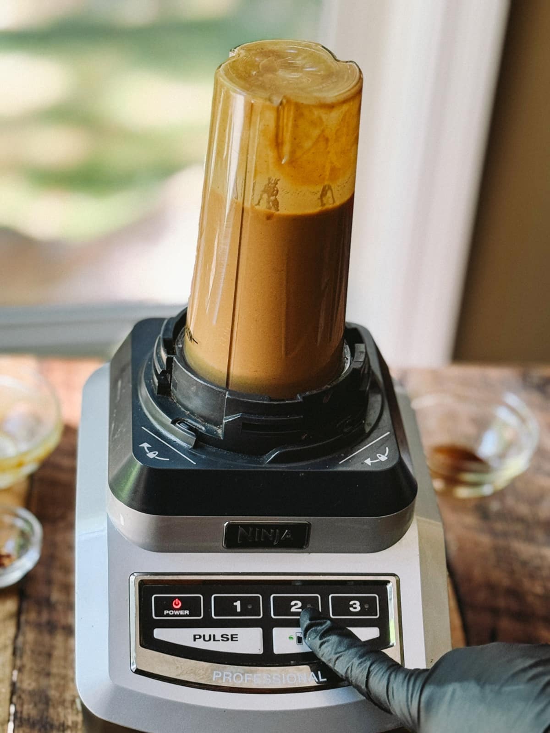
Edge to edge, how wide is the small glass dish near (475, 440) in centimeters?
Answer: roughly 9 cm
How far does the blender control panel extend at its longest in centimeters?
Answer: roughly 14 cm
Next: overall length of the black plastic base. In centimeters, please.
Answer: roughly 16 cm
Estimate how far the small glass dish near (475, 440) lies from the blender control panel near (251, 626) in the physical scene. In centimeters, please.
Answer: roughly 38 cm
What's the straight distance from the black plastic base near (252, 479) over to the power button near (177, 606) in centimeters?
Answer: roughly 8 cm
